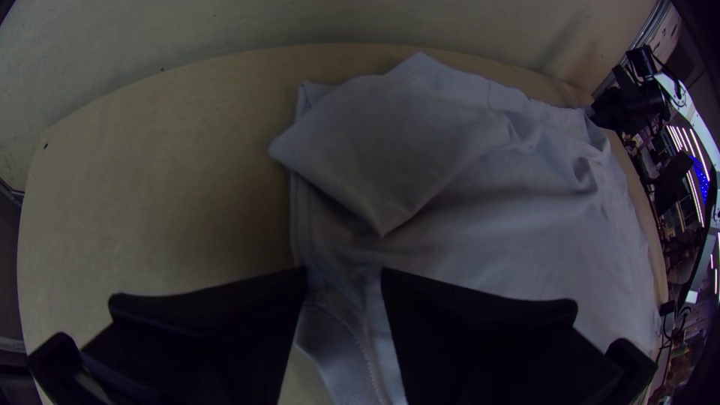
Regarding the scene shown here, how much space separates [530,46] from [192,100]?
493 mm

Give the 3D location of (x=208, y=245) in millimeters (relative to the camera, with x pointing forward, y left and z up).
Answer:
(116, 67, -20)

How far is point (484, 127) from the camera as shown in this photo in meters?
0.168

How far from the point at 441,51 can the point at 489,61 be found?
0.318ft

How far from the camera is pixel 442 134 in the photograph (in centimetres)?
15.6

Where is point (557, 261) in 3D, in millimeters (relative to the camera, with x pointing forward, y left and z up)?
(156, -177, -46)

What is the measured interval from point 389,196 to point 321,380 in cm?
9.8

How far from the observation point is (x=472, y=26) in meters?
0.245

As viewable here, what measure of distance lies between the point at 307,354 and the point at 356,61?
0.216 meters

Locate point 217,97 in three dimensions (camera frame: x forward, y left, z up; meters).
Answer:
(0.154, 0.088, 0.075)

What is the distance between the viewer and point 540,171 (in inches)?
7.68

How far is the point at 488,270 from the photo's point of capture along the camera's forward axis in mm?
140

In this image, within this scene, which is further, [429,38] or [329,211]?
[429,38]

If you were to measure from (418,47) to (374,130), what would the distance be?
0.558 feet

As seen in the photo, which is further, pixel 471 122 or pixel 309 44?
pixel 309 44

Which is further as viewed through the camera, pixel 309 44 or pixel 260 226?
pixel 309 44

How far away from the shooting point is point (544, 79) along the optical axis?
33.5cm

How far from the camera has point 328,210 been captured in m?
0.130

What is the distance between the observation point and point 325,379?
99 millimetres

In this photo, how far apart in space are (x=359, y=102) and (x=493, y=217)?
0.118 m

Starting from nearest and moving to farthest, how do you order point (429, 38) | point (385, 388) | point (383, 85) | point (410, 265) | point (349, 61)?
point (385, 388)
point (410, 265)
point (383, 85)
point (349, 61)
point (429, 38)

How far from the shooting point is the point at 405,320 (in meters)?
0.079

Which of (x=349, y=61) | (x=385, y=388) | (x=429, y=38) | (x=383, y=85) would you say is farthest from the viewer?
(x=429, y=38)
